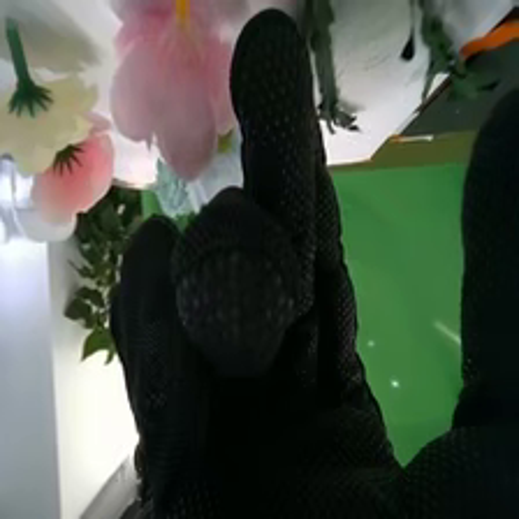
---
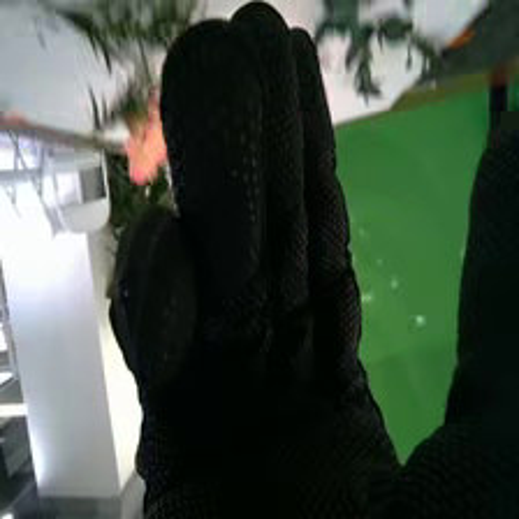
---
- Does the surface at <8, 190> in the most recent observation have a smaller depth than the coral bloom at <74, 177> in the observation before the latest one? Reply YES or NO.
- NO.
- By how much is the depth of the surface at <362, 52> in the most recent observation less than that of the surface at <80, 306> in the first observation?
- 2.50 metres.
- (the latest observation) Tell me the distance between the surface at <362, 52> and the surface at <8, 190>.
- About 3.49 metres.
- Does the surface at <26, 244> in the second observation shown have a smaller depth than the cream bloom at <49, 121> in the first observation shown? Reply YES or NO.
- NO.
